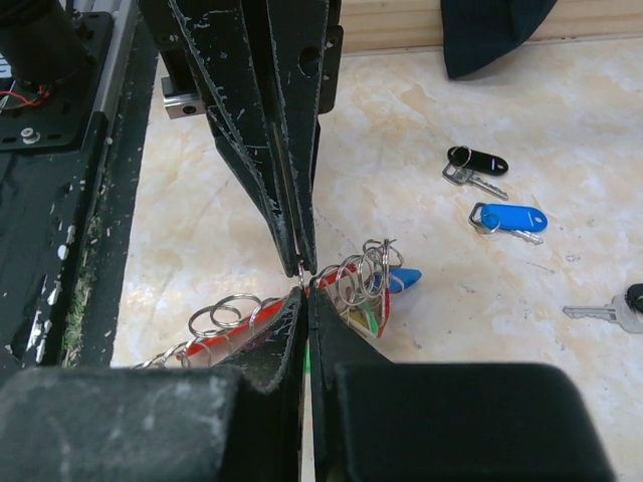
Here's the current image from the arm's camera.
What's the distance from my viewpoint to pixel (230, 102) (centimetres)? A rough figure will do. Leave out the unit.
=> 13
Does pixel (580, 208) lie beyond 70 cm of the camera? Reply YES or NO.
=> NO
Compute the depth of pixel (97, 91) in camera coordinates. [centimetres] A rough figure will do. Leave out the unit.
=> 36
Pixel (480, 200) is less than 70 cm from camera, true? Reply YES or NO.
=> YES
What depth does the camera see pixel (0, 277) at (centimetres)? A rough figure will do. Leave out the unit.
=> 26
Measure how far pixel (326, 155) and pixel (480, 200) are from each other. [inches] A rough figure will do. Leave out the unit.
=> 5
